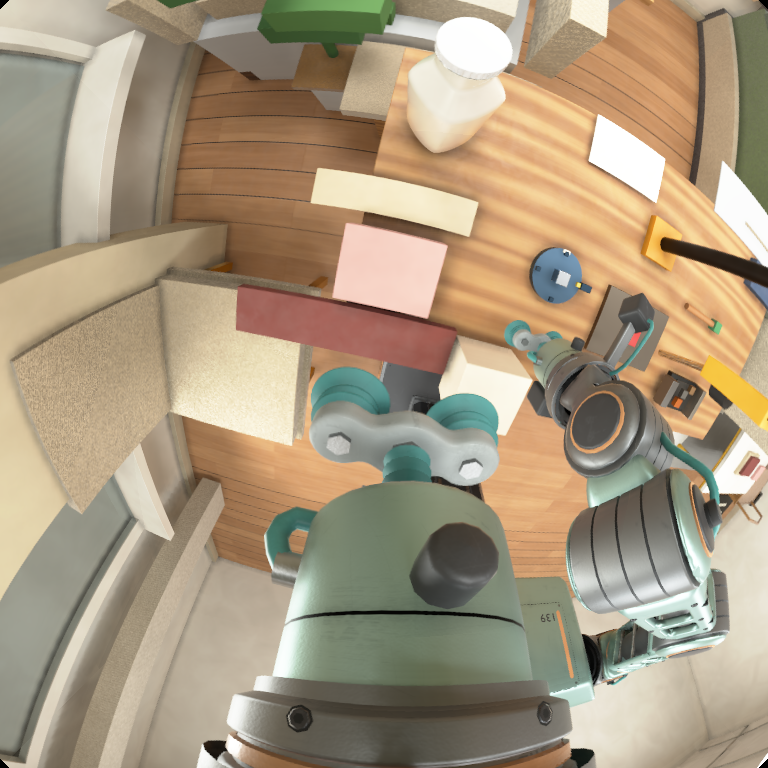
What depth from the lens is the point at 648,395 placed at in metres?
0.69

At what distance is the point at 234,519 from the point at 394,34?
305.0cm

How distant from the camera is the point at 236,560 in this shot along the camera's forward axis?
8.920 ft

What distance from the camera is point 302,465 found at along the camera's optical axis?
1935 mm

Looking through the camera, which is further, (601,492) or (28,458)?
(28,458)

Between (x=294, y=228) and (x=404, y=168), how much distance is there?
3.022 ft

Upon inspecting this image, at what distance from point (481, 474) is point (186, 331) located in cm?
113.5

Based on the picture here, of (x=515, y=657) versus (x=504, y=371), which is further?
(x=504, y=371)

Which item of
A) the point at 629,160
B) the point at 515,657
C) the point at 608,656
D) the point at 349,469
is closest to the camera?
the point at 515,657

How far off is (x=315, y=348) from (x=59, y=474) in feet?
4.01

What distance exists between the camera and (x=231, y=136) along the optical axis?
104.2 centimetres

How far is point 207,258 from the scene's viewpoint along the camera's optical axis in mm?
1182

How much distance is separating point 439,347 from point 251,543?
271.8 centimetres

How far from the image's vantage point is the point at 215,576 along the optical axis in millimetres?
2526

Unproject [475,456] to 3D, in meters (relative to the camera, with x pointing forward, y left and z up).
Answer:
(0.110, -0.033, -0.026)

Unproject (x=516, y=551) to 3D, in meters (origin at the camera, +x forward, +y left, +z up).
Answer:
(2.337, -1.126, -1.423)

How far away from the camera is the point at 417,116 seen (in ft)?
1.18

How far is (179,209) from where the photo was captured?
1.21m

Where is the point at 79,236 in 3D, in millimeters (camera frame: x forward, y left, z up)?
(636, 989, 479)

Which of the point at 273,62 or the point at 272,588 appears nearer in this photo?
the point at 273,62

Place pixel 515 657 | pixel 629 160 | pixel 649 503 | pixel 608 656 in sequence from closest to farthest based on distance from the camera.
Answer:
1. pixel 515 657
2. pixel 649 503
3. pixel 608 656
4. pixel 629 160

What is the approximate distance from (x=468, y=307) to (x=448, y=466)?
0.56 metres

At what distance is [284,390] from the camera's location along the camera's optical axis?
105.6 centimetres
